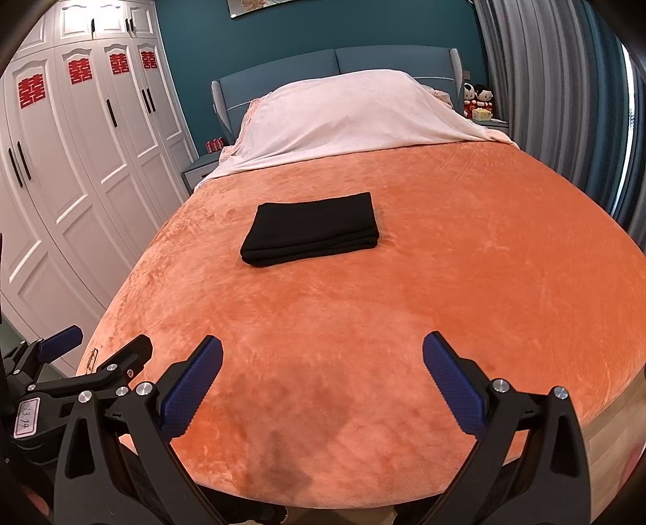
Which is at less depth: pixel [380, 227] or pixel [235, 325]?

pixel [235, 325]

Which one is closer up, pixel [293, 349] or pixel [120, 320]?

pixel [293, 349]

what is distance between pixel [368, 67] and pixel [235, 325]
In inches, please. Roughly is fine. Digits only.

74

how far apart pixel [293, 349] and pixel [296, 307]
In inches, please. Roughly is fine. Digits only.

3

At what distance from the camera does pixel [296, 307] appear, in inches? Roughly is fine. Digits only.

17

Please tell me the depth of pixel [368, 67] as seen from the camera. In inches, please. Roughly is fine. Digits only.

54

